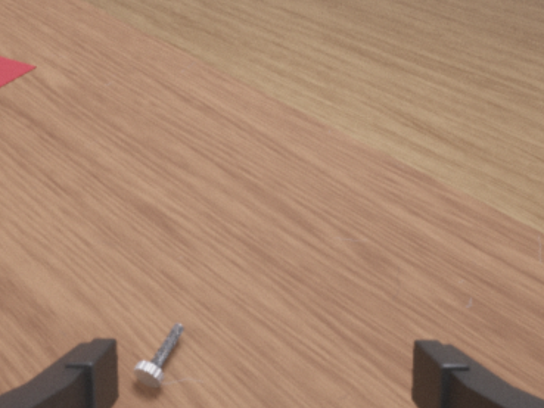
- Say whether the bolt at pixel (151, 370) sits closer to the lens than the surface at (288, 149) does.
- Yep
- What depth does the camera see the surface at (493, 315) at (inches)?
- Somewhere near 10.8 inches.
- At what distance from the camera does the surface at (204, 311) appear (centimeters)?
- 24.8 centimeters from the camera.
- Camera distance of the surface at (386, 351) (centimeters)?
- Roughly 24.5 centimeters.
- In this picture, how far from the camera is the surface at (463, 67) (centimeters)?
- Roughly 230.3 centimeters from the viewpoint.
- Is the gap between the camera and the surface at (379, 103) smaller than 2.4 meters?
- Yep
